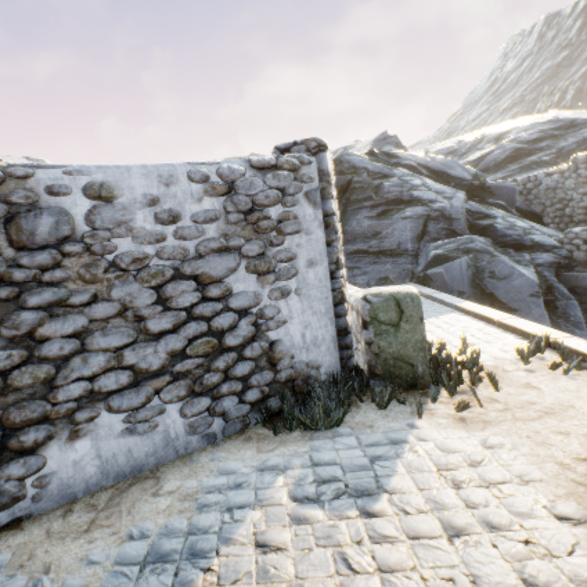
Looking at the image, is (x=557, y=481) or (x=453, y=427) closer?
(x=557, y=481)

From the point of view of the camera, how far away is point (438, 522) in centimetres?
339

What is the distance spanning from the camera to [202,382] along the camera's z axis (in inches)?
183

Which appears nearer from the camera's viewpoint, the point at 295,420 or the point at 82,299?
the point at 82,299

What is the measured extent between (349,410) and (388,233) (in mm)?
9746

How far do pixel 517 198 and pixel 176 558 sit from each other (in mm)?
16250

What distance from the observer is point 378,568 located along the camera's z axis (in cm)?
301

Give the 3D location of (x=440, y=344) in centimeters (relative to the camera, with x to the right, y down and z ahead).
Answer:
(218, 71, 718)

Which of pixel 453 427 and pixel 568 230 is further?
pixel 568 230

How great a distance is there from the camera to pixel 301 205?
535 centimetres

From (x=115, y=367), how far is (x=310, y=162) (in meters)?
3.27

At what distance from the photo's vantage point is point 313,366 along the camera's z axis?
5591 millimetres

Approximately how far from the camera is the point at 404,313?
560 centimetres

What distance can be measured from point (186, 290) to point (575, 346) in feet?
17.0

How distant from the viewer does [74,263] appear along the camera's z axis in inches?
148

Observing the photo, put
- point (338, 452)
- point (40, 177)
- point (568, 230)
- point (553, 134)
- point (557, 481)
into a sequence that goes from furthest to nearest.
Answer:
1. point (553, 134)
2. point (568, 230)
3. point (338, 452)
4. point (557, 481)
5. point (40, 177)

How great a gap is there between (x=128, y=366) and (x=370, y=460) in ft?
7.67

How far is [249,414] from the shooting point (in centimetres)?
505

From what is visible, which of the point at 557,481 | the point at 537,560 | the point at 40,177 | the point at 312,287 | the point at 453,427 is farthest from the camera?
the point at 312,287

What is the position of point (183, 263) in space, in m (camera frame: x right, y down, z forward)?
(-1.14, -0.31, 4.43)

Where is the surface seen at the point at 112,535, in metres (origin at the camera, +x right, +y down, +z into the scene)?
(-1.36, 1.78, 3.43)

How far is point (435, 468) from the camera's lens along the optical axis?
4.04m

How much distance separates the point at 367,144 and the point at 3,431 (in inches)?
863
